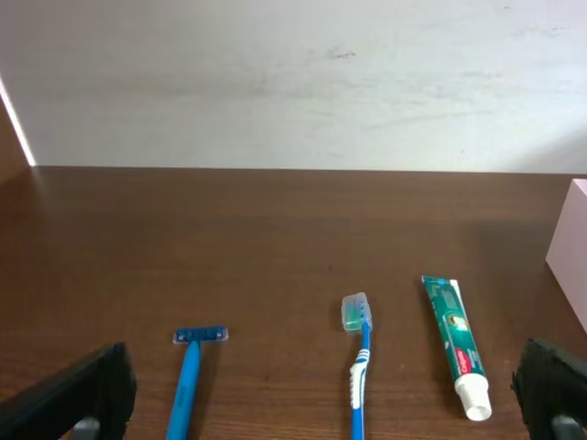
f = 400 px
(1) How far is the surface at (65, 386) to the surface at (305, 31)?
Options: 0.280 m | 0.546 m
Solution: 0.546 m
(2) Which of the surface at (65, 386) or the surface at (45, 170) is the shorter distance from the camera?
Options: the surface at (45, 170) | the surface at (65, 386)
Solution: the surface at (65, 386)
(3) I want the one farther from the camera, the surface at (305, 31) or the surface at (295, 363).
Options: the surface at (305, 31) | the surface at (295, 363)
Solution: the surface at (305, 31)
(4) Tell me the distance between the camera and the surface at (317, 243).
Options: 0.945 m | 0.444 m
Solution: 0.444 m
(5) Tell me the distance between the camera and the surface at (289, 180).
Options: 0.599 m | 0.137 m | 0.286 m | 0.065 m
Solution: 0.599 m
